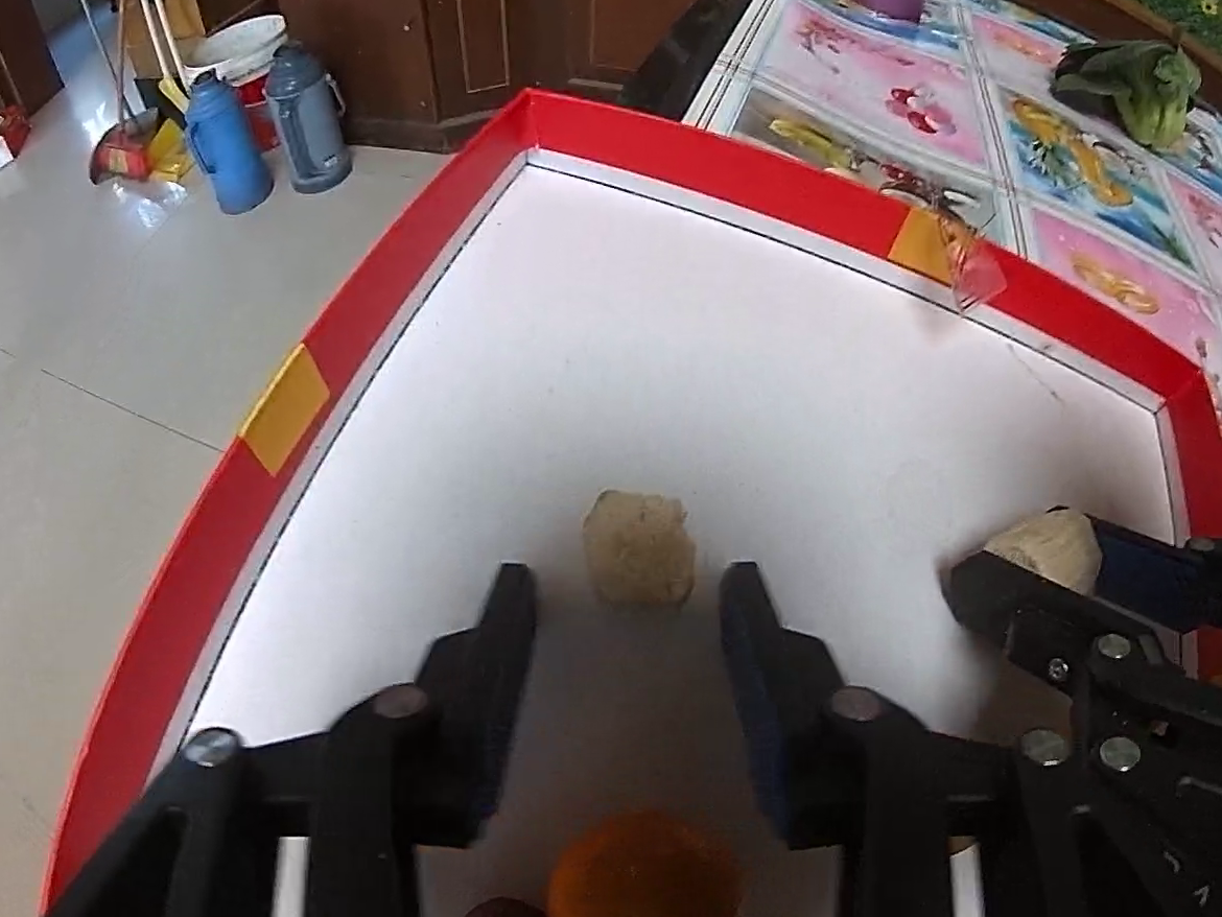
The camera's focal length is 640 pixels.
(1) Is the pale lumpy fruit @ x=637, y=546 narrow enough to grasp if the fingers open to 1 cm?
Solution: nope
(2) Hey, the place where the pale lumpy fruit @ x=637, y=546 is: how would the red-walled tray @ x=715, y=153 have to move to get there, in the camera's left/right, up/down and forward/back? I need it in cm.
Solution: left: 2.5 cm; down: 10.5 cm; back: 6.0 cm
